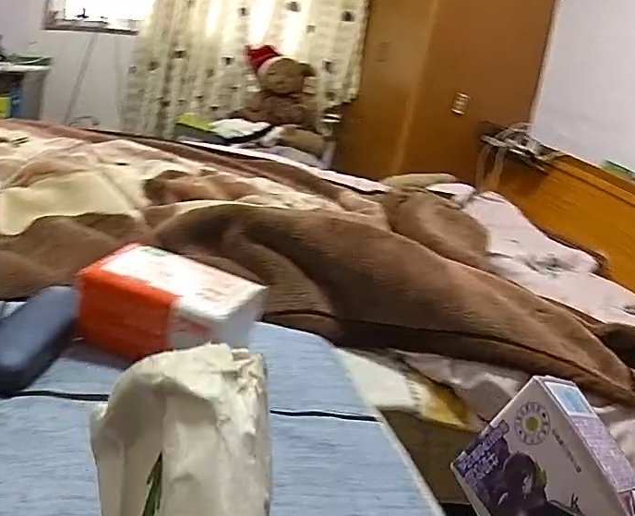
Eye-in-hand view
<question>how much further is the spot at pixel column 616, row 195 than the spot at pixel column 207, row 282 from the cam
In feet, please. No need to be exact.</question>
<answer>4 feet</answer>
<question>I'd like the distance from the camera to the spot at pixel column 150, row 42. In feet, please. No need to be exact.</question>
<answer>8 feet</answer>
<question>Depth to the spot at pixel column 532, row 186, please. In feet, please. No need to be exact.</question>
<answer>7 feet</answer>
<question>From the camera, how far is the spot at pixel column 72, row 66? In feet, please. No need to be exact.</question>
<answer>8 feet</answer>
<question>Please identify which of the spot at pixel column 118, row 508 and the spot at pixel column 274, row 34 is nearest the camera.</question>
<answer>The spot at pixel column 118, row 508</answer>
